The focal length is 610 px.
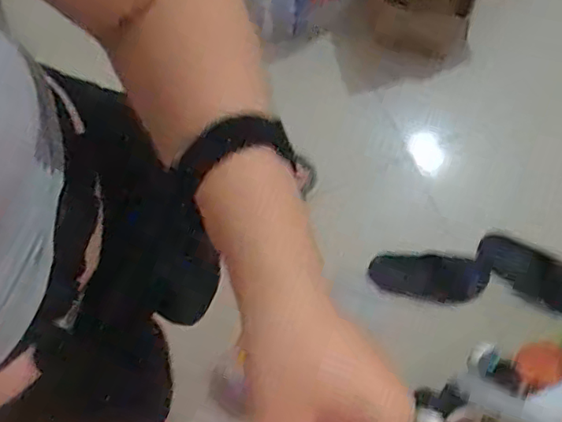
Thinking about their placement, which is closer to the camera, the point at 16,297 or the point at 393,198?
the point at 16,297

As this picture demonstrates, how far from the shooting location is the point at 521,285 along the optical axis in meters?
1.471

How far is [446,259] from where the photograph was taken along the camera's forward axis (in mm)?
1520

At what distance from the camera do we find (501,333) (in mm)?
1389

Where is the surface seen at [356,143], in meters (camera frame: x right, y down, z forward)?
(0.207, -0.184, 1.653)

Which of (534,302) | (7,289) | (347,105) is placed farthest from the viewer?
(347,105)

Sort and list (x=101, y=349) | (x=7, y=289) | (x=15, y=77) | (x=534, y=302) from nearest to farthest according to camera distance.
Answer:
(x=15, y=77) → (x=7, y=289) → (x=101, y=349) → (x=534, y=302)

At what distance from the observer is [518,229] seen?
1.571 metres

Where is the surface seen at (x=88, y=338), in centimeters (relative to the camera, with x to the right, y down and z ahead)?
(-23.1, 15.4, 73.2)

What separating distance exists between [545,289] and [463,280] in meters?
0.192

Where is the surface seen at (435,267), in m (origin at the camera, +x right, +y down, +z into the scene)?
(0.393, 0.143, 1.531)

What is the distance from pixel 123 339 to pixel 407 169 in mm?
1105

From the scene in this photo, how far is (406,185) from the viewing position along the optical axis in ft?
5.500

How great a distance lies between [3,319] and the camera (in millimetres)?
365

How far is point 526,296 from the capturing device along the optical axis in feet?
4.741

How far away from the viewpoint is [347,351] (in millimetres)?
276

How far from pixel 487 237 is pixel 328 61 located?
1.934 feet

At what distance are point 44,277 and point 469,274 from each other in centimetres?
128.5

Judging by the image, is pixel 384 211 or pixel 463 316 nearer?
pixel 463 316

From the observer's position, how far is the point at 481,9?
1205 mm

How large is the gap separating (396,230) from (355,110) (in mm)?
362

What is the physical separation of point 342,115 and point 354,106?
0.040 m

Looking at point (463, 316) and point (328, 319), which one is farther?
point (463, 316)
